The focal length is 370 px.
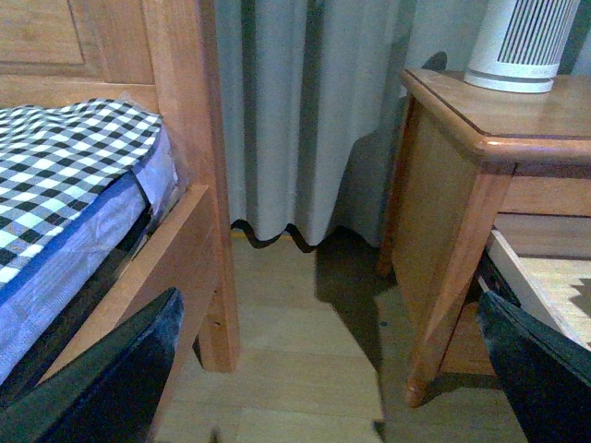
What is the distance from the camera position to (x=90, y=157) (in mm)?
307

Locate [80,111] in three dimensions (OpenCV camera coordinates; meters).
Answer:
(-0.222, -0.120, 0.378)

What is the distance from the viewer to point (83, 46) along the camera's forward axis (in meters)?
0.39

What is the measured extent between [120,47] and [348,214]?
72.9 cm

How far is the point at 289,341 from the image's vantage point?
74.3 centimetres

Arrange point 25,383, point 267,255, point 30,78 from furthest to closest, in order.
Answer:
point 267,255 → point 30,78 → point 25,383

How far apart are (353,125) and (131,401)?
2.731 feet

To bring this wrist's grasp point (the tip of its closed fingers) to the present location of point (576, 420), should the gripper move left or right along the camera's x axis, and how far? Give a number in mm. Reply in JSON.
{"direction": "right", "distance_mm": 46}

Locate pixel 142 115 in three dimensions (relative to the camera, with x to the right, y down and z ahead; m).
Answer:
(-0.163, -0.119, 0.393)

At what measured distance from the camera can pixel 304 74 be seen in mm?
795

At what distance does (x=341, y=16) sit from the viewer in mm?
696

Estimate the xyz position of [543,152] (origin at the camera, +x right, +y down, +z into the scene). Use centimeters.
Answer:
(24.6, -7.4, 36.2)

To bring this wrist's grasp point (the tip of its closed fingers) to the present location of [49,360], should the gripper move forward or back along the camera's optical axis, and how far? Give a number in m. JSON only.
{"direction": "forward", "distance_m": 0.129}

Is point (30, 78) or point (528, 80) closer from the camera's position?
point (30, 78)

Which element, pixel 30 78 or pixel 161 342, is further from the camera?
pixel 30 78

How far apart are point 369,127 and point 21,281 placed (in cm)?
76.2

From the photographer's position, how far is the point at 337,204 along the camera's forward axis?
0.96 m

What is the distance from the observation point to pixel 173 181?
0.41 metres

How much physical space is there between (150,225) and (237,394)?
0.41 metres

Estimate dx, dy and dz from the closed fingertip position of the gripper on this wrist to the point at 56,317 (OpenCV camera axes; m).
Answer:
(-0.167, 0.039, 0.140)

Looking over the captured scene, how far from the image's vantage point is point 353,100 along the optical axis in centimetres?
81.3

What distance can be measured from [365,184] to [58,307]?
30.68 inches

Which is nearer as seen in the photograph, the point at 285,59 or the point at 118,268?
the point at 118,268

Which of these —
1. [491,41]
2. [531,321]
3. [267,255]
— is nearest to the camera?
[531,321]

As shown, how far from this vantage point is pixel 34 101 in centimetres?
42.6

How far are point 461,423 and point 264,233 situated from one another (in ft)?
2.00

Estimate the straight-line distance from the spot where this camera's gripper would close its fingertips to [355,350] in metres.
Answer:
0.67
